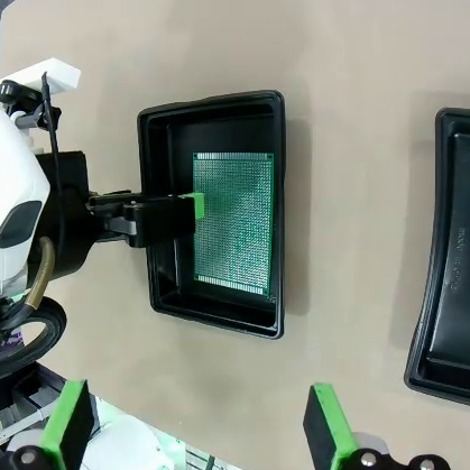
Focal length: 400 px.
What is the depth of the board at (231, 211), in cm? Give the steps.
Real size ≈ 12.0 cm
Edge pixels: (231, 153), (231, 288)
Apparent size = 288 - 153 = 135 px
Depth = focal length · real size / apparent size = 400 · 12.0 / 135 = 35.6 cm
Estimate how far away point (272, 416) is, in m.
0.374
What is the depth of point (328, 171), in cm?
28.1
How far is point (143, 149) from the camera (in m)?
0.345
